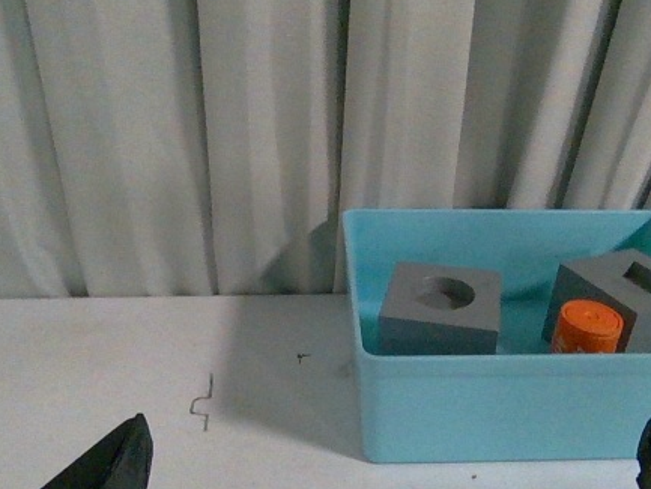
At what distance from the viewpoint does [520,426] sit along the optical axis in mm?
405

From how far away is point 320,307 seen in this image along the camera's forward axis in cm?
61.4

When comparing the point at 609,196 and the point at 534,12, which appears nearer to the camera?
the point at 534,12

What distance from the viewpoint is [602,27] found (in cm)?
53.1

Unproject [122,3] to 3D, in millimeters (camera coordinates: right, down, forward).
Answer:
(-161, -190, 491)

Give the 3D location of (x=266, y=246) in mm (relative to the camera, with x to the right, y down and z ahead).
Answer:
(-58, 2, 605)

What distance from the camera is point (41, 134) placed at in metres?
0.552

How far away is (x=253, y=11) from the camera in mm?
491

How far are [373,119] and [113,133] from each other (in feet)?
0.751

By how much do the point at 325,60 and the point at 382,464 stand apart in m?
0.331

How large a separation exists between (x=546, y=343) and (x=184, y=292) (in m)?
0.367

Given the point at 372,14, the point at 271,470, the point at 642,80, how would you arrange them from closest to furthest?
the point at 271,470 → the point at 372,14 → the point at 642,80

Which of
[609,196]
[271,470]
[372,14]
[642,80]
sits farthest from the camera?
[609,196]

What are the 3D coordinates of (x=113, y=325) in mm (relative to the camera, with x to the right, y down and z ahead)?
(-206, 79, 580)

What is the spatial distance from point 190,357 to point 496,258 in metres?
0.313

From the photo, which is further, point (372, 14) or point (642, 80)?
point (642, 80)

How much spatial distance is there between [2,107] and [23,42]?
58mm

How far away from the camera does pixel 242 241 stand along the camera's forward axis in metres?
0.599

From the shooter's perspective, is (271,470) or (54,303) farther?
(54,303)

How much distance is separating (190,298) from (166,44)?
250 millimetres

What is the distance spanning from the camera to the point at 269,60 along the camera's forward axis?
0.513 meters

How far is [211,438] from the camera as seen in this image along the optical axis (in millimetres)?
446

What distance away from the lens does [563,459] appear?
16.77 inches
